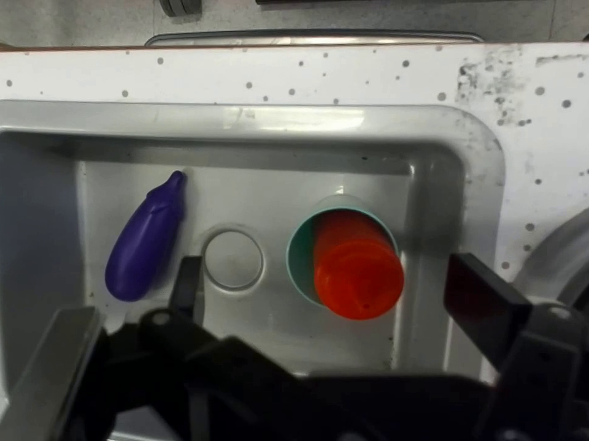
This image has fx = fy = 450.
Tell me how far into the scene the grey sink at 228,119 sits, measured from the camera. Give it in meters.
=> 0.195 m
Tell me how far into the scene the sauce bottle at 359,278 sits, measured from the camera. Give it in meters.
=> 0.154 m
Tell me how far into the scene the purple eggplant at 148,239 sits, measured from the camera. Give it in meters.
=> 0.278 m
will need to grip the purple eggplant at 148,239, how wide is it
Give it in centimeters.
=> 3.3 cm
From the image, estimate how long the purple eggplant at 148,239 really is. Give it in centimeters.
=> 8.8 cm
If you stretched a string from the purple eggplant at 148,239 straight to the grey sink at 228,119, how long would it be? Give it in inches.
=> 4.5 in
